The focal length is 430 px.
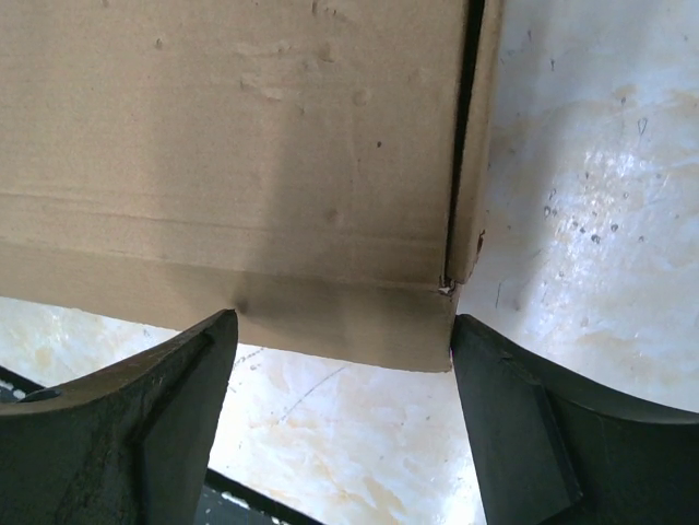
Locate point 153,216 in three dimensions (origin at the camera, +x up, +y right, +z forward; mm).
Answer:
(17, -66, 143)

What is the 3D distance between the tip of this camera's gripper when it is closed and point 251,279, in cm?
3.5

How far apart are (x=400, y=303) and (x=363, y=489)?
17.0 centimetres

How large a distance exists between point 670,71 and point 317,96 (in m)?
0.119

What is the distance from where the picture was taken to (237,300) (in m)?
0.147

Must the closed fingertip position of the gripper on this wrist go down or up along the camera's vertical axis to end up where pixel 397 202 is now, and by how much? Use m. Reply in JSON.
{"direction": "up", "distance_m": 0.037}

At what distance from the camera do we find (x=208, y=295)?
15.2 cm

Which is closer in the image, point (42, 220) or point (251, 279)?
point (251, 279)

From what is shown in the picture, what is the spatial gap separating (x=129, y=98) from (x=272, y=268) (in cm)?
7.0

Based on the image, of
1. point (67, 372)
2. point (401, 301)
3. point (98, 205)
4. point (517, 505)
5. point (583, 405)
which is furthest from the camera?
point (67, 372)

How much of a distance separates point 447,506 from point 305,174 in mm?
201

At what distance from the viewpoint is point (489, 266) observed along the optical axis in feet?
0.593

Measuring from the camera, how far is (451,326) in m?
0.132

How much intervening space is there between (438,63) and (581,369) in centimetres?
14.3

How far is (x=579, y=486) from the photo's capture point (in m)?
0.067

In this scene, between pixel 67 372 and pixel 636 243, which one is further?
pixel 67 372

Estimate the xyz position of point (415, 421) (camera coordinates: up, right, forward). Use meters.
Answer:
(-0.079, 0.034, 0.218)

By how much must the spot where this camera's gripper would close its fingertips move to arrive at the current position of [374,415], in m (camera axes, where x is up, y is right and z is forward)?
(-0.058, 0.017, 0.076)

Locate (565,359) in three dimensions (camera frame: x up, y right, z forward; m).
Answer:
(-0.040, 0.093, 0.183)

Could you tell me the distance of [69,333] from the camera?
28.3cm

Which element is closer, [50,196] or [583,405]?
[583,405]

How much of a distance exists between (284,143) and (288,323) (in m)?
0.062

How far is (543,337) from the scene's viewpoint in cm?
18.3

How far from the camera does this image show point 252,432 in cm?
25.8

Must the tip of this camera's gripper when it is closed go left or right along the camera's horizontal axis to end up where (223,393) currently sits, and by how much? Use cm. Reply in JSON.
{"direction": "left", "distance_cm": 3.6}

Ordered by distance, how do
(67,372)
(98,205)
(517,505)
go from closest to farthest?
(517,505) → (98,205) → (67,372)

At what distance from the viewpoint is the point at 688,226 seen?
153 millimetres
